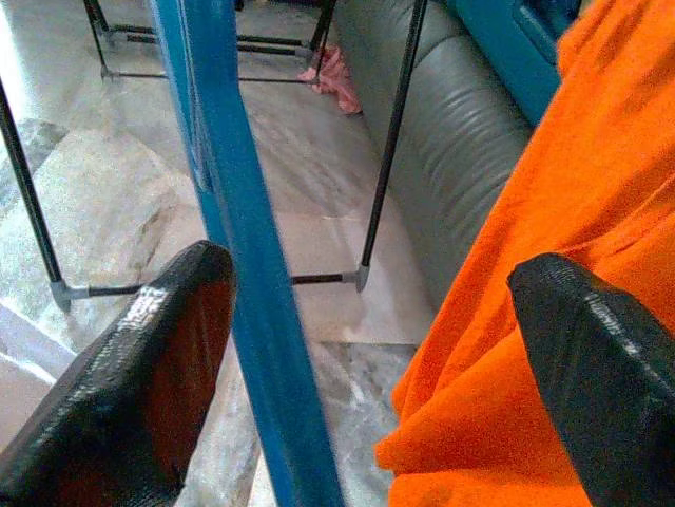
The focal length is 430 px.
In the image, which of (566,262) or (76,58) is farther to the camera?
(76,58)

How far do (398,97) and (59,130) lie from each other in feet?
2.451

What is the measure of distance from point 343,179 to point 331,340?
1.345 feet

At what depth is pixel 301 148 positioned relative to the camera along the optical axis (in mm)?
1058

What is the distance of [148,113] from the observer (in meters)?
1.014

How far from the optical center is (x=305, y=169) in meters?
1.023

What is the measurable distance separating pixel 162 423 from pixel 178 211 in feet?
2.905

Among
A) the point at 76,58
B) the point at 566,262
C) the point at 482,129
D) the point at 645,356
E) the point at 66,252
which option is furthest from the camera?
the point at 76,58

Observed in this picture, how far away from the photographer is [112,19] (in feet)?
3.627

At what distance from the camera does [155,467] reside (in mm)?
65

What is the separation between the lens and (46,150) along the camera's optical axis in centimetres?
89.3

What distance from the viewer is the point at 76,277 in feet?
2.543

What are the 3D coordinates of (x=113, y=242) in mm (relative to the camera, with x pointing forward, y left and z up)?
(830, 434, 16)

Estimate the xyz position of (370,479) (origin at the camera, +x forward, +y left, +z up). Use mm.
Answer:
(704, -56, -375)

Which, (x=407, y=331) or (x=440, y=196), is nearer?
(x=440, y=196)

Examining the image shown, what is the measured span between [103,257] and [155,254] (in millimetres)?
93

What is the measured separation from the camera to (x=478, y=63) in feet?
2.189

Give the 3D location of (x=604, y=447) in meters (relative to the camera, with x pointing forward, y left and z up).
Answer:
(0.070, -0.044, -0.032)

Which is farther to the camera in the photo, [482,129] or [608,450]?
[482,129]

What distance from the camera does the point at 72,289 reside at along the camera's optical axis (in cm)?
74.3

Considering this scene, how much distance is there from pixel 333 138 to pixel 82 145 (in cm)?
57.3

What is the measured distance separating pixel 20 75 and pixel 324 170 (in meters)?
0.723

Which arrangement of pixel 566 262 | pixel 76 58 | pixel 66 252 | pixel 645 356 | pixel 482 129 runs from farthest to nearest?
pixel 76 58 > pixel 66 252 > pixel 482 129 > pixel 566 262 > pixel 645 356
